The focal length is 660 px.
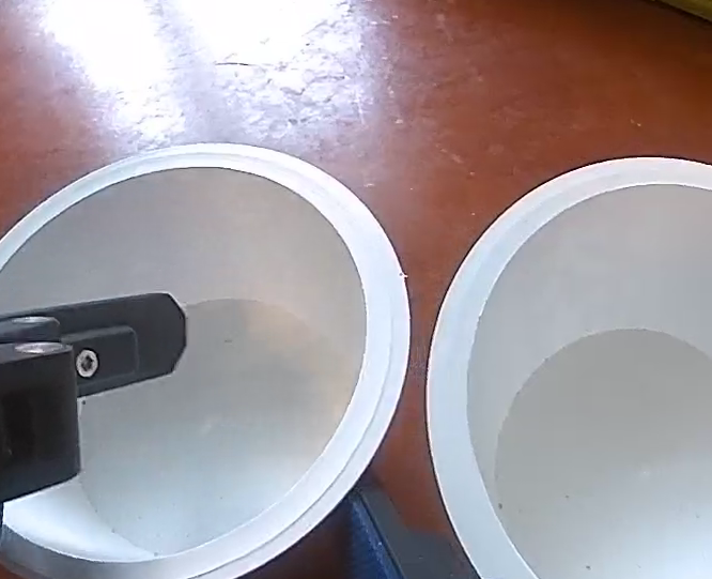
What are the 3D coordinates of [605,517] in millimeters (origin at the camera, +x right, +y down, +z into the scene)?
(63, 53, 146)

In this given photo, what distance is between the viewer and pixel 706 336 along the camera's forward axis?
0.513ft

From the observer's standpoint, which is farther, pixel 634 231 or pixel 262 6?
pixel 262 6

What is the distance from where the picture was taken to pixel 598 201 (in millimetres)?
137

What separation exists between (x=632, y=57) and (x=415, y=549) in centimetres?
21.8

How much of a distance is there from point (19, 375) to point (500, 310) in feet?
0.300

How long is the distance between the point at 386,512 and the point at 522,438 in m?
0.067

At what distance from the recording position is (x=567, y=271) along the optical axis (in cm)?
14.5

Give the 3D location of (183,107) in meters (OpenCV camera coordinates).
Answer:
(-0.067, -0.074, 0.252)

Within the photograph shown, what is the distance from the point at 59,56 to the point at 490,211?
0.227 m

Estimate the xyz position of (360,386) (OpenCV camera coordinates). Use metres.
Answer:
(0.001, 0.017, 0.118)

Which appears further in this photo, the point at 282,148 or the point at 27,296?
the point at 282,148

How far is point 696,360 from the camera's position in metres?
0.160

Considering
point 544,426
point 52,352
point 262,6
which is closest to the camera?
point 52,352

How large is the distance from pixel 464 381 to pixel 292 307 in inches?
2.53

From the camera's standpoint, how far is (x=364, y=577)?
0.320 ft

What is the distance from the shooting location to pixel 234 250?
0.166m

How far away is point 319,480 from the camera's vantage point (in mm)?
107

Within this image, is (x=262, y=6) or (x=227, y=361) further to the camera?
(x=262, y=6)

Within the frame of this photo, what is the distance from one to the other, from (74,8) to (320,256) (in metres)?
0.266

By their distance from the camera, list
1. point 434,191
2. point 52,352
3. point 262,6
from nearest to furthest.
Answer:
point 52,352, point 434,191, point 262,6

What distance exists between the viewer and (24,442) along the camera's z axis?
0.073 m

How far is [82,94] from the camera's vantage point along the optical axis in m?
0.270
